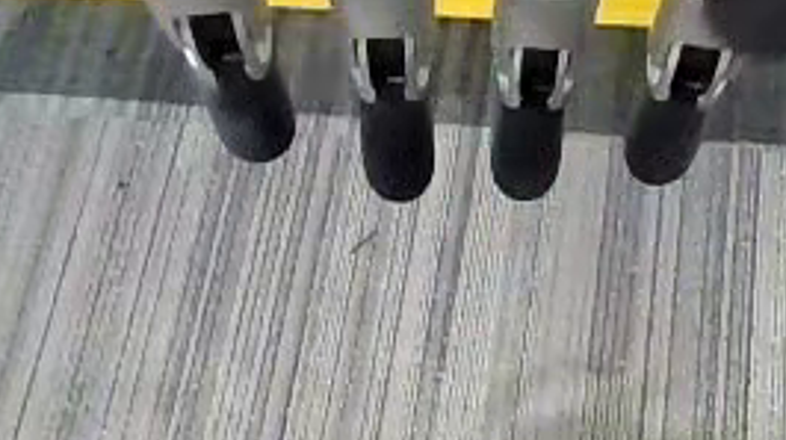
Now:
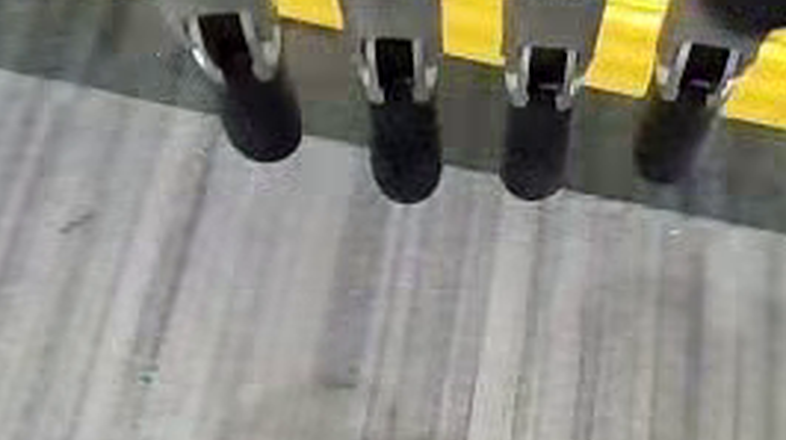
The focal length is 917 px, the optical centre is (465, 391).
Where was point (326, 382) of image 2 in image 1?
[597, 370]
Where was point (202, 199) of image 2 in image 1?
[468, 209]
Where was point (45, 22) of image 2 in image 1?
[316, 65]
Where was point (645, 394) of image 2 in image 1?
out of view
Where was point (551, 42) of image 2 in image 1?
on the gripper
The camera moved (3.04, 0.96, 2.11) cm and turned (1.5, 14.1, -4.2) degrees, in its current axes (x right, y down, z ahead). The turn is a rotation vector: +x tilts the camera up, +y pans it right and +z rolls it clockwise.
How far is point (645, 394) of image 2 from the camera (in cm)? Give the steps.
In image 1: out of view, so can't triangulate
Depth ≈ 62.5 cm
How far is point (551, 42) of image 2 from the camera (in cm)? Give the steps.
In image 1: it moves with the camera, so can't triangulate
Depth ≈ 14.2 cm
